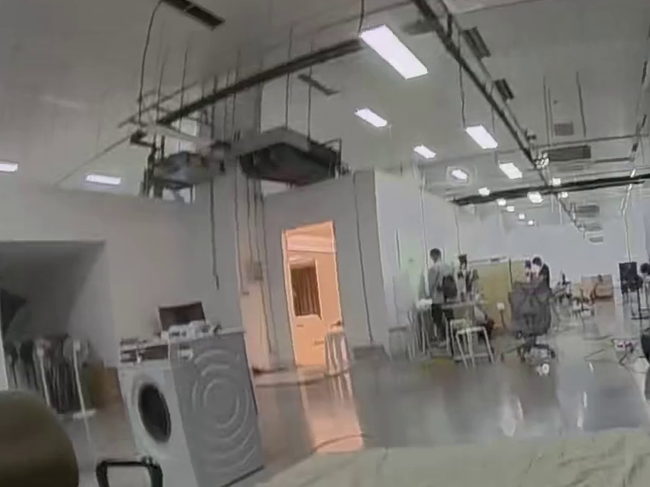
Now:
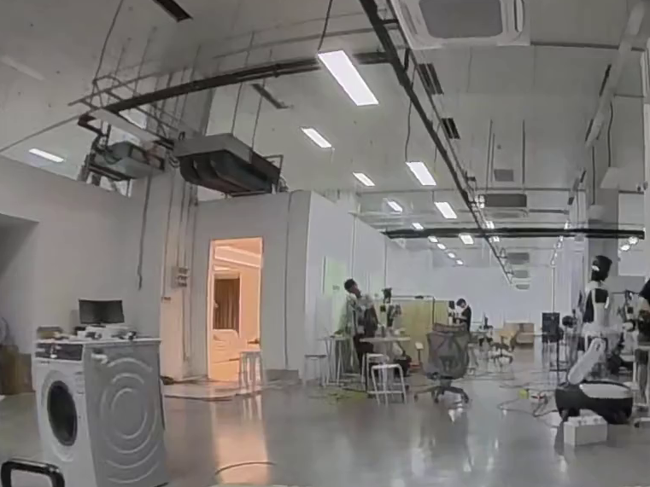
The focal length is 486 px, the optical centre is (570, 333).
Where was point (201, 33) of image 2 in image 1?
[238, 35]
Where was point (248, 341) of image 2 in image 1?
[331, 324]
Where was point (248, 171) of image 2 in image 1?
[309, 160]
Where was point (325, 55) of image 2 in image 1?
[368, 34]
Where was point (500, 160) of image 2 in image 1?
[558, 115]
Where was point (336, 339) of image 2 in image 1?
[418, 310]
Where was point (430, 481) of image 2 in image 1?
[523, 435]
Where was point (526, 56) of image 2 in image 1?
[569, 6]
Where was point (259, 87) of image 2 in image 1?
[305, 76]
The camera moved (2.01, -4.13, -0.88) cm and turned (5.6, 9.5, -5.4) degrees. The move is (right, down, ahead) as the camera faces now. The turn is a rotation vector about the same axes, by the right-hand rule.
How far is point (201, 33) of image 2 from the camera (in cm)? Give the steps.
Match in image 1: (238, 35)
Lens distortion: too large to triangulate
Depth ≈ 472.4 cm
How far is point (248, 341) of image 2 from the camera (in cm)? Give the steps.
Match in image 1: (331, 324)
Lens distortion: too large to triangulate
Depth ≈ 661.9 cm
